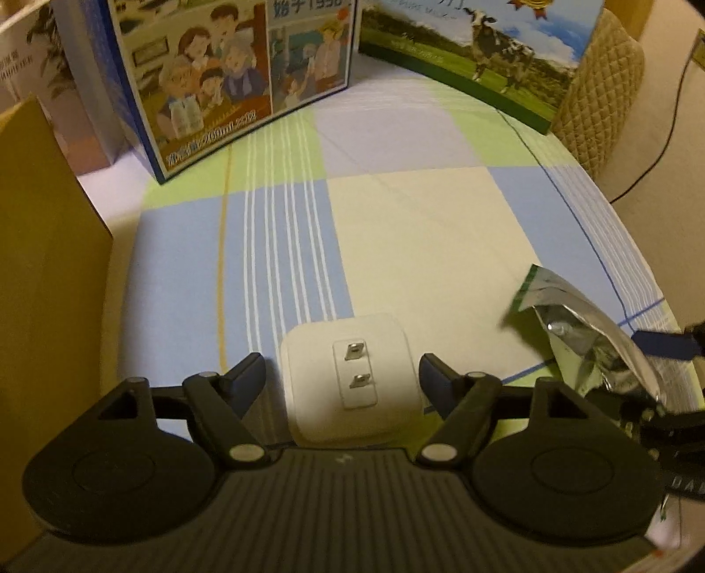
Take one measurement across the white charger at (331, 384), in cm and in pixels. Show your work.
True span: about 5.5 cm
Edge pixels: (284, 390), (416, 374)
Span in the image = sqrt((416 - 284)^2 + (390 - 374)^2) = 133 px
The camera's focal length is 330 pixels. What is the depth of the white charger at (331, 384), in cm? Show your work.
Depth = focal length * true span / span in the image = 330 * 5.5 / 133 = 13.6 cm
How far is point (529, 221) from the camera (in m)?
0.23
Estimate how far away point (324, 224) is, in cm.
21.7
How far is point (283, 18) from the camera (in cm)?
19.5
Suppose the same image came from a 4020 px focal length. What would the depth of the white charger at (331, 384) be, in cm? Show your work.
Depth = focal length * true span / span in the image = 4020 * 5.5 / 133 = 166.2 cm
